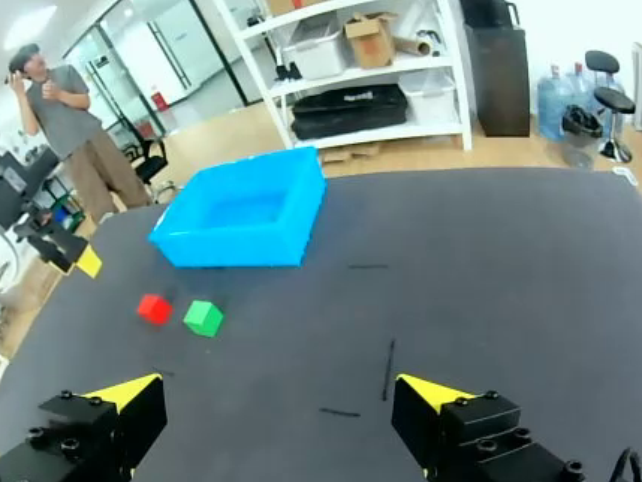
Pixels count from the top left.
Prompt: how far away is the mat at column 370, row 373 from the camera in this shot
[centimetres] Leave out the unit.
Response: 26.2

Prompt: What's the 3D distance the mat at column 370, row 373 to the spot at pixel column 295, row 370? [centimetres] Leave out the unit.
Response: 7.3

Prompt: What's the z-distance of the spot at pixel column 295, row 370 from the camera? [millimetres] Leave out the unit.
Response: 285

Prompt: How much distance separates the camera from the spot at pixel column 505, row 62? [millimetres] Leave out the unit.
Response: 1308

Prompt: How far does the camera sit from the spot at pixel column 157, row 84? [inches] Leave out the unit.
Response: 133.3

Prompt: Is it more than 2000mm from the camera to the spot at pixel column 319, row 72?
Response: no

